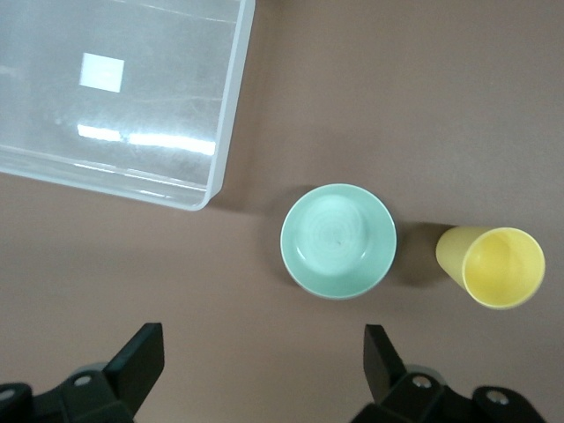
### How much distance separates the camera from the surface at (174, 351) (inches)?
16.1 inches

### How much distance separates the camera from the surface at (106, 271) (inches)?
15.7 inches

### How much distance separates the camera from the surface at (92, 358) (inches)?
16.2 inches

